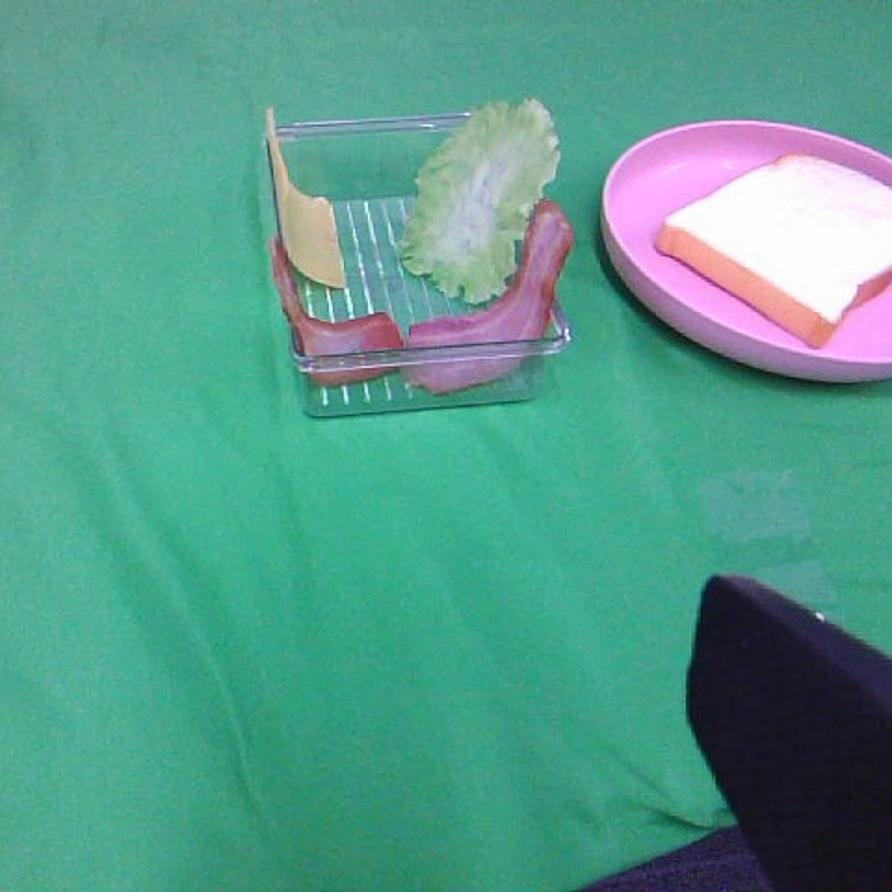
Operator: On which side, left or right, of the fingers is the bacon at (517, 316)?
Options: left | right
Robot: right
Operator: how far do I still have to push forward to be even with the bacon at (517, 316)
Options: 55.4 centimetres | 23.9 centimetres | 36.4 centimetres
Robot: 36.4 centimetres
